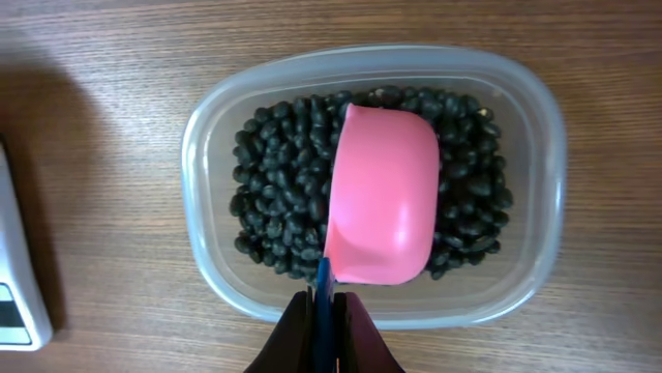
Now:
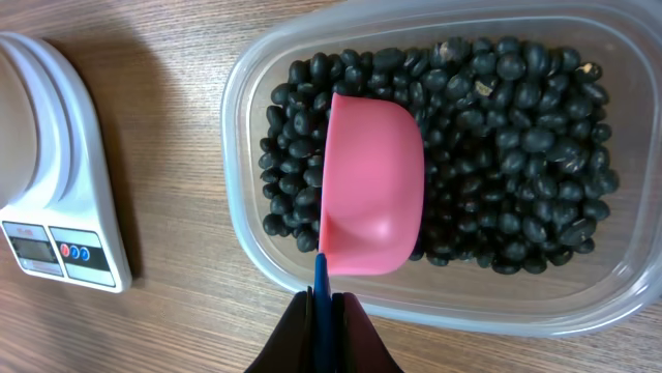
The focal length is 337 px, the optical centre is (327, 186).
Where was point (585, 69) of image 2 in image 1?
[482, 113]
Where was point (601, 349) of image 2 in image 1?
[510, 329]
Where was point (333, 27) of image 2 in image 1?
[288, 77]
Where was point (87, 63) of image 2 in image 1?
out of view
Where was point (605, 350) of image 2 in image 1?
[513, 329]
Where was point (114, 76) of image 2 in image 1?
[28, 108]
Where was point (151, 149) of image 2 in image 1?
[78, 186]
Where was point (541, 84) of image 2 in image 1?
[456, 124]
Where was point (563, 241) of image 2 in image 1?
[479, 246]
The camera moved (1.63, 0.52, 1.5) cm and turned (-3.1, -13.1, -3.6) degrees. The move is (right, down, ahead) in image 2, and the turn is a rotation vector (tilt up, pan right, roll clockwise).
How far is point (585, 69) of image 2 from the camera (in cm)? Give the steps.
Match in image 1: (482, 113)
Lens distortion: small
With the camera's turn undone = (482, 113) rotated by (3.1, 13.1, 3.6) degrees = (598, 95)
Disparity in y = 95 − 69 = 26 px
Pixels from centre = 95 − 186 = -91 px
Depth = (focal length × move down − pixels from centre × move ahead) ÷ disparity = (337 × 0.52 − (-91) × 1.5) ÷ 26 = (175.24 − (-136.5)) ÷ 26 = 311.74 ÷ 26 = 12.0 cm
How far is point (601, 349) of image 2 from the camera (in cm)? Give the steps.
Match in image 1: (510, 329)
Lens distortion: small
With the camera's turn undone = (510, 329) rotated by (3.1, 13.1, 3.6) degrees = (609, 345)
Disparity in x = 609 − 601 = 8 px, too small to triangulate
Estimated depth ≈ 17.7 cm
